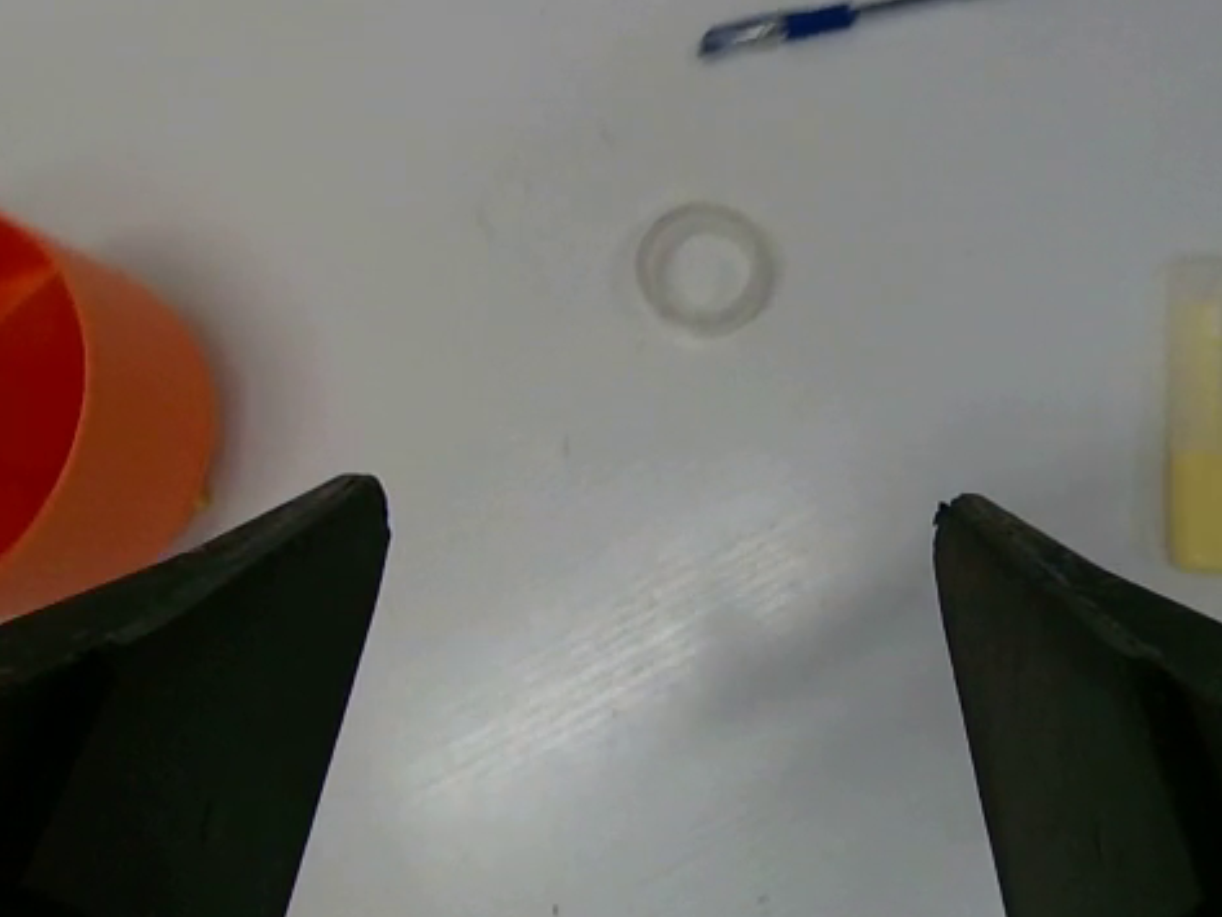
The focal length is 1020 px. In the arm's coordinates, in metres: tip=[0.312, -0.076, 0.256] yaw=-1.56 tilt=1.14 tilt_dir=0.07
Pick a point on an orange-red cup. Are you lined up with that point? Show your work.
Orange-red cup: at (11, 401)
Where the gripper would land if lowered straight down: (764, 603)
Gap right in the image ≈ -0.260 m
Gap up in the image ≈ 0.066 m
Image right, in the arm's axes = (cos(yaw), sin(yaw)) = (cos(-1.56), sin(-1.56)) = (0.011, -1.000)
Image up, in the arm's axes = (-sin(yaw), cos(yaw)) = (1.000, 0.011)
Move = gap right · image right + gap up · image up = -0.260 · (0.011, -1.000) + 0.066 · (1.000, 0.011) = (0.063, 0.261) m
Target = tip + move = (0.312, -0.076) + (0.063, 0.261) = (0.375, 0.185) m
Distance to move = √(0.063² + 0.261²) = 0.268 m
Lined up (within 0.02 m)? 0.268 ≥ 0.02, so no
